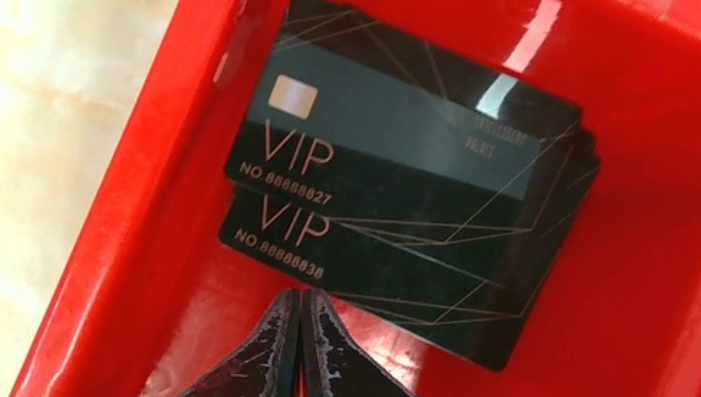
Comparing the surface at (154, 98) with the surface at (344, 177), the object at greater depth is the surface at (344, 177).
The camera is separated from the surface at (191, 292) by 18.3 centimetres.
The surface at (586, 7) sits 12.7 centimetres from the camera.
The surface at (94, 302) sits 10.7 centimetres from the camera.
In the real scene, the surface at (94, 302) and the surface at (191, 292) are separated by 7.6 centimetres, point to point.
